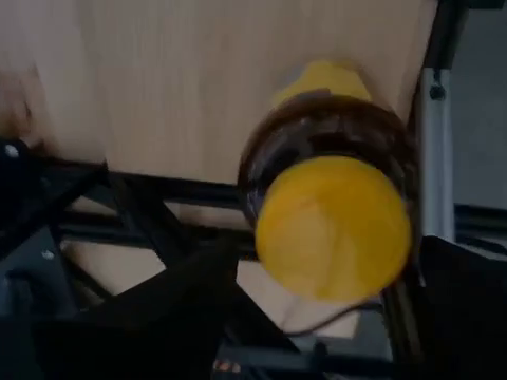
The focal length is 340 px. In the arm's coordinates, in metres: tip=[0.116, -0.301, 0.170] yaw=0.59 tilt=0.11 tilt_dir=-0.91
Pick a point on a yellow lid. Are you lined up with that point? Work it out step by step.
Yellow lid: pixel (334, 222)
Spot straight below the gripper: (333, 253)
Error right in the image ≈ -0.001 m
Error up in the image ≈ 0.016 m
Image right, in the arm's axes = (cos(yaw), sin(yaw)) = (cos(0.59), sin(0.59)) = (0.831, 0.556)
Image up, in the arm's axes = (-sin(yaw), cos(yaw)) = (-0.556, 0.831)
Move = error right × image right + error up × image up = -0.001 × (0.831, 0.556) + 0.016 × (-0.556, 0.831) = (-0.010, 0.013) m
Target = tip + move = (0.116, -0.301) + (-0.010, 0.013) = (0.106, -0.288) m
Distance to move = √((-0.010)² + 0.013²) = 0.016 m
Lined up (within 0.02 m)? 0.016 < 0.02, so yes
